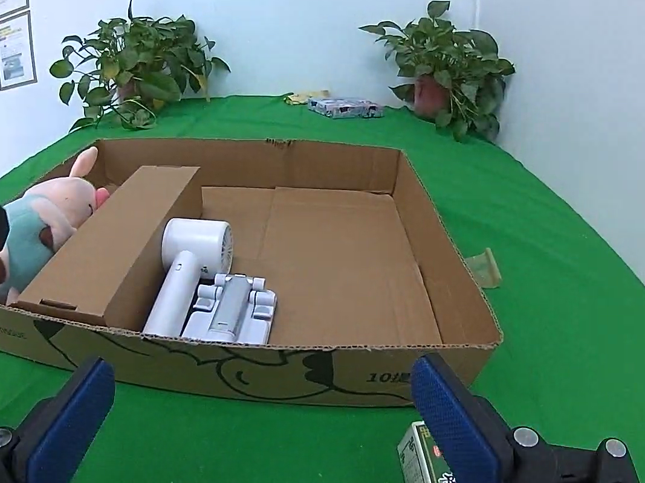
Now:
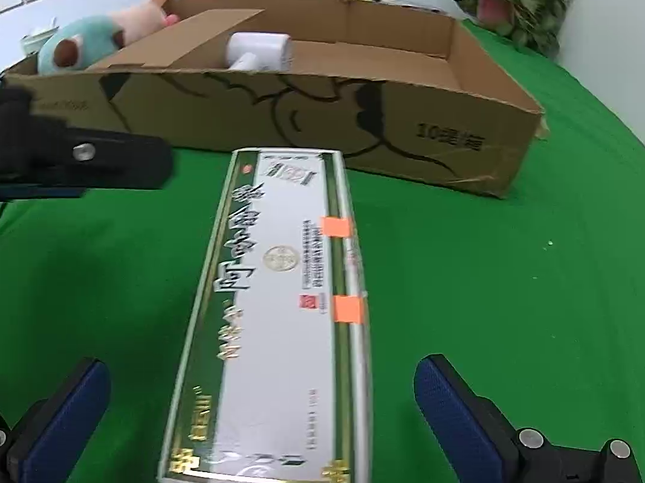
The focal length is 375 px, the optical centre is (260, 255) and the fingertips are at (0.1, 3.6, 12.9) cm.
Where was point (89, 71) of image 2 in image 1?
[21, 310]
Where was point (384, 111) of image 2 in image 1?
[333, 369]
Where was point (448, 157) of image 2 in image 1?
[400, 390]
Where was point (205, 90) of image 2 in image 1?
[145, 351]
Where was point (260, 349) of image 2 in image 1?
out of view
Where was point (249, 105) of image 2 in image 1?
[193, 365]
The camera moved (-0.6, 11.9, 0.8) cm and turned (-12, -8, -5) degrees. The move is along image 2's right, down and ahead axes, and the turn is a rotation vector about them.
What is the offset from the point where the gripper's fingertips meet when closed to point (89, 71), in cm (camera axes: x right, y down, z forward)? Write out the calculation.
In image 1: (21, 310)
Lens distortion: too large to triangulate
Depth ~ 24.0 cm
Right of the camera ~ -13.2 cm
Down from the camera ~ -14.2 cm
From the fingertips = (right, down, depth) - fingertips = (-13.2, -14.2, 24.0) - (0.1, 3.6, 12.9) = (-13.3, -17.8, 11.1) cm
Between the fingers? no
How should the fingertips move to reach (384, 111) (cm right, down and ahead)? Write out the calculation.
In image 1: (333, 369)
Lens distortion: too large to triangulate
Depth ~ 21.2 cm
Right of the camera ~ 7.7 cm
Down from the camera ~ -9.0 cm
From the fingertips = (right, down, depth) - fingertips = (7.7, -9.0, 21.2) - (0.1, 3.6, 12.9) = (7.6, -12.6, 8.3) cm
Between the fingers? no
